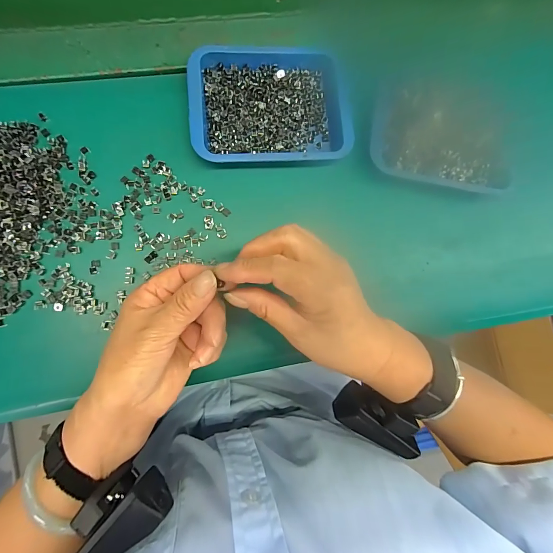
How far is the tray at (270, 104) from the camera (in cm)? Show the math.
Edges: (187, 104), (349, 104)
Actual size ≈ 16.1 cm
Size in the image = 349 - 187 = 162 px
Focal length ≈ 320 px
Depth = focal length * actual size / size in the image = 320 * 16.1 / 162 = 31.8 cm
